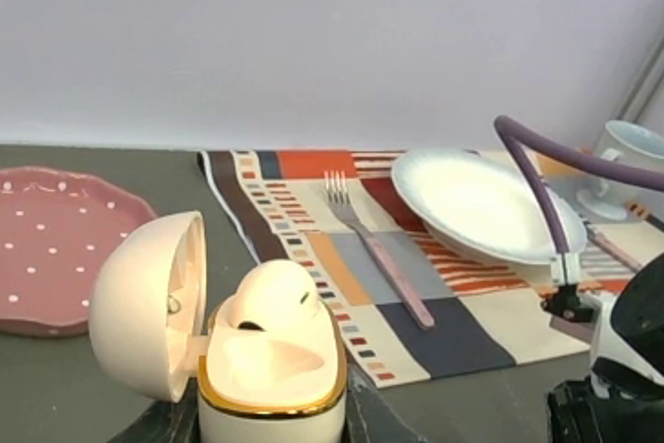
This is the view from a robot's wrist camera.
### Along the viewing direction, how far away is the glossy cream gold-rimmed charging case @ (269, 385)? Round it. Say it as you would aloud.
eleven centimetres

### The glossy cream gold-rimmed charging case @ (269, 385) to the pale earbud @ (278, 298), how far? Round it. Say it as you would aloud.
two centimetres

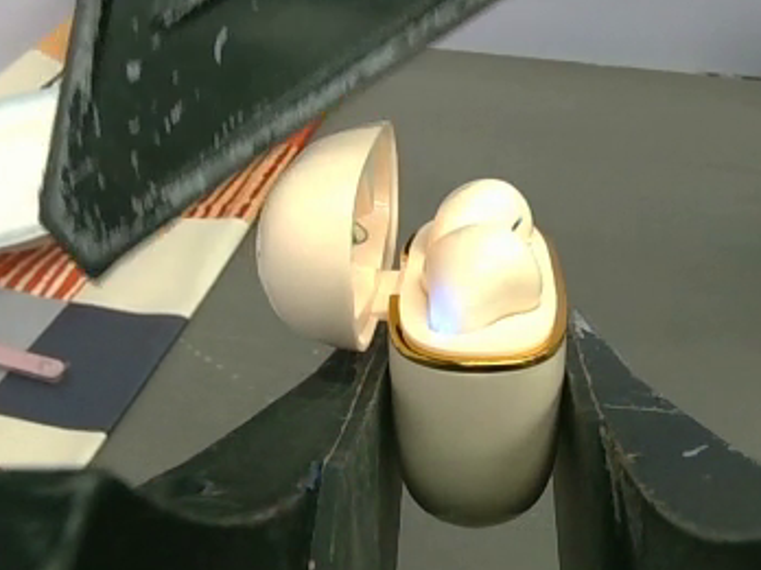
### Along the viewing direction, how far away is the pale earbud @ (484, 276)? Round it. Say it as you would aloud.
eleven centimetres

